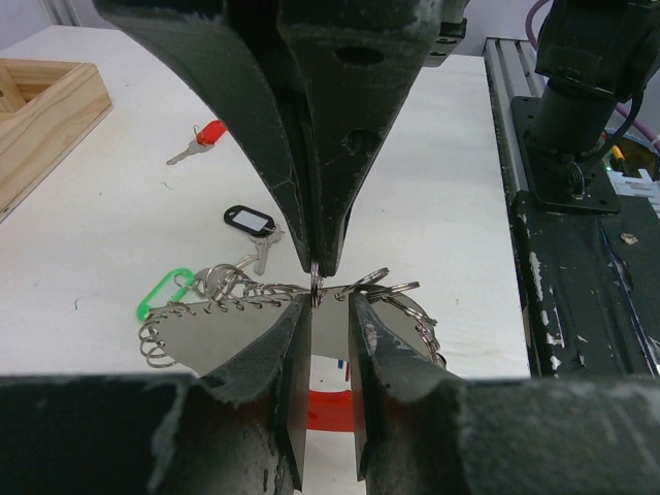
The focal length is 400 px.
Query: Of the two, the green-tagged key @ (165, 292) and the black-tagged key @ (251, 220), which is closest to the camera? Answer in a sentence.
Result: The green-tagged key is nearer the lens.
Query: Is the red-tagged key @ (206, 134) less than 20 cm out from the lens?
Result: No.
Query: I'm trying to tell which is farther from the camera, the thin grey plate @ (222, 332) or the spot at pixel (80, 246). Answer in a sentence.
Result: It's the spot at pixel (80, 246).
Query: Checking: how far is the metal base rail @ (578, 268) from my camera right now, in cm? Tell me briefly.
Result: 29.8 cm or so.
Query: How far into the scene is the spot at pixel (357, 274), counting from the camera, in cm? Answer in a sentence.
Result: It's roughly 29.7 cm from the lens.
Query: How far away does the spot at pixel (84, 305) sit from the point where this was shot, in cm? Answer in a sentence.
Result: Its depth is about 27.7 cm.
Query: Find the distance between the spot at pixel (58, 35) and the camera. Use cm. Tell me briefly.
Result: Maybe 63.1 cm.
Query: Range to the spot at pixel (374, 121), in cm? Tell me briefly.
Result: Around 8.2 cm.
